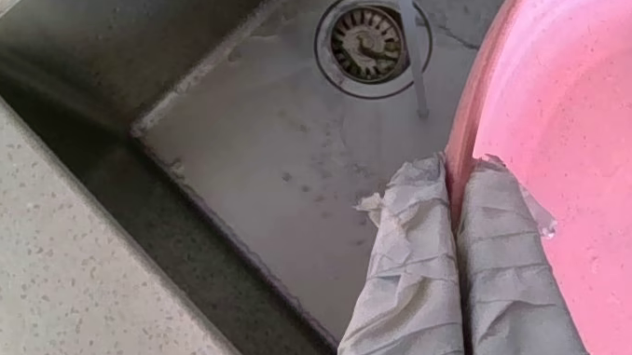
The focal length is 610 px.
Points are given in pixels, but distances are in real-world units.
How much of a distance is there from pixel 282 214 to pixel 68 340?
0.928 ft

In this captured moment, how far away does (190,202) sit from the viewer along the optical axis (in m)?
0.637

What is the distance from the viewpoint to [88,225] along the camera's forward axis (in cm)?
38.7

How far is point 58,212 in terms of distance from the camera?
1.286 feet

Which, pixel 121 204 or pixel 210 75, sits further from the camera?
pixel 210 75

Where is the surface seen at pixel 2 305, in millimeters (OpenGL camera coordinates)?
(-189, -78, -383)

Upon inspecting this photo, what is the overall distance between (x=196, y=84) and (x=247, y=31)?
8.1cm

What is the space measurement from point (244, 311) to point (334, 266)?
0.517ft

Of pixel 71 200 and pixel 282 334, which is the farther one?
pixel 282 334

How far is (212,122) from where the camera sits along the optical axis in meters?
0.660

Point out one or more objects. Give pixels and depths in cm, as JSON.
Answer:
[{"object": "drain", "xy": [369, 41], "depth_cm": 66.5}]

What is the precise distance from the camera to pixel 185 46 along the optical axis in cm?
63.3

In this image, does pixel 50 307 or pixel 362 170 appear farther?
pixel 362 170

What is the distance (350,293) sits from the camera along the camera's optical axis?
0.588m

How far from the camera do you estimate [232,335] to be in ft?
1.243

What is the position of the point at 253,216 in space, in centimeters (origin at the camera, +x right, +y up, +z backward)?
(-6.3, -4.0, -62.6)

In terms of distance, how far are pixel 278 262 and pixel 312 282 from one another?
0.135 feet

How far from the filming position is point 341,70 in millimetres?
660
